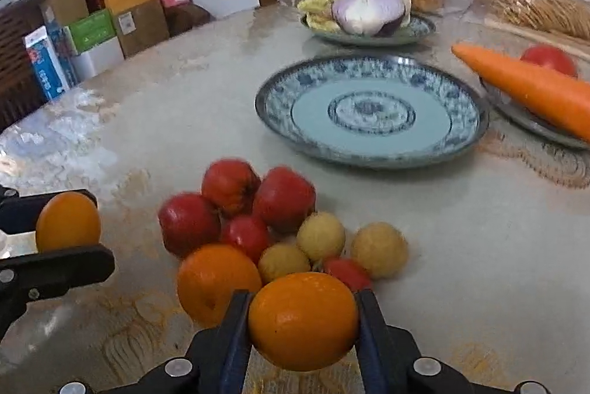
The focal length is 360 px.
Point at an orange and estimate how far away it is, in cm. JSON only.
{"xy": [303, 316], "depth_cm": 9.9}
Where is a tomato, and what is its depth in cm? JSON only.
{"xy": [545, 55], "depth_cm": 25.8}
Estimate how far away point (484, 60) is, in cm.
26.9
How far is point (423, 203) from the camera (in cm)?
20.2
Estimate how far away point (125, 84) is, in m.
0.360
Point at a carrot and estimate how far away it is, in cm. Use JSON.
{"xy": [575, 105], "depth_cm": 20.4}
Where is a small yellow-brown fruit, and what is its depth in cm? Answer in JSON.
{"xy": [377, 248], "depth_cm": 15.2}
